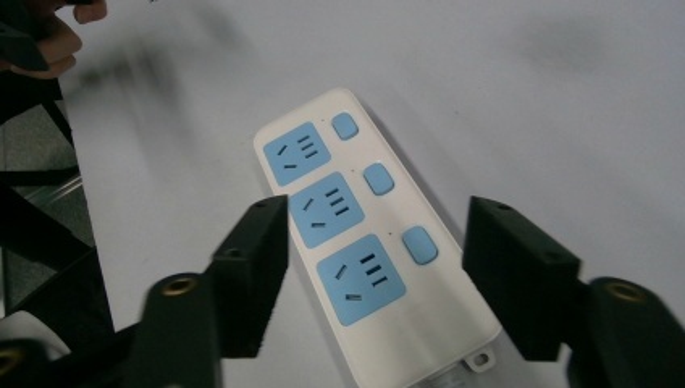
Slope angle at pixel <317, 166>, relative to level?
1 deg
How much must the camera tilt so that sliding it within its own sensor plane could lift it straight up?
61 deg
